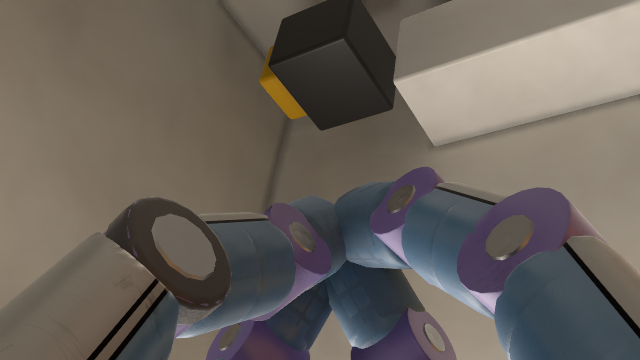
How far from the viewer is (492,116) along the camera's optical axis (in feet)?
7.08

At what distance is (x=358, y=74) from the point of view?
6.890ft

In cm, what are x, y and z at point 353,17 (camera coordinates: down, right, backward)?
(-55.0, 11.3, -207.3)

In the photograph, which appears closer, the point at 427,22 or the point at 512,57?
the point at 512,57

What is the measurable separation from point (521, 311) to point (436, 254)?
3.1cm

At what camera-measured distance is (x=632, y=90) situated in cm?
197.1

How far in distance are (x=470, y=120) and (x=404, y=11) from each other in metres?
0.66

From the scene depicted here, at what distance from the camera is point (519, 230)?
3.80 inches

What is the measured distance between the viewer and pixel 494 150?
2.16 meters

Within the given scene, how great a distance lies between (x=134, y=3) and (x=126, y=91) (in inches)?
14.24

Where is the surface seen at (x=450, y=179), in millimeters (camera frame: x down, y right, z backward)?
(-2, 466, -2186)

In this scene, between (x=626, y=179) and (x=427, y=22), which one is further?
(x=427, y=22)

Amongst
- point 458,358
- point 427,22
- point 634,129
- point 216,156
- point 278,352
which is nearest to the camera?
point 278,352

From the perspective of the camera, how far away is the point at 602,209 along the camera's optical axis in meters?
1.80

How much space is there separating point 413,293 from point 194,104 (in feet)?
7.58

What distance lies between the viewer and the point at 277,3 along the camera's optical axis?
8.705 ft

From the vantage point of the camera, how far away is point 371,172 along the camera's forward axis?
2427 mm

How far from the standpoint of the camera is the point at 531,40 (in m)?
1.88

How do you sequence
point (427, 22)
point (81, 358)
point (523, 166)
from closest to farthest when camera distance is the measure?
point (81, 358) < point (523, 166) < point (427, 22)

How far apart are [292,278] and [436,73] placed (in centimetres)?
199.0

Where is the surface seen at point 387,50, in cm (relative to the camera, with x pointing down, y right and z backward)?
(-48.2, 25.1, -227.9)

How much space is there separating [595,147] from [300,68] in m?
1.00

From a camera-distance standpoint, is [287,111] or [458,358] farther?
[287,111]
